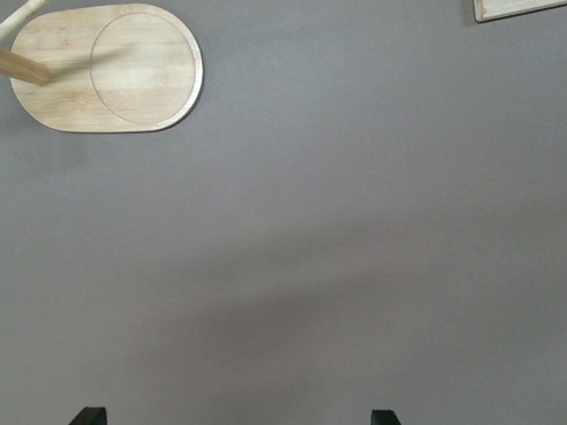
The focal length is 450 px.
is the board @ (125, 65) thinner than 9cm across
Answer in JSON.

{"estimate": false}

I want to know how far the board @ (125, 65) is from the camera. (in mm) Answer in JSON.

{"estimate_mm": 501}

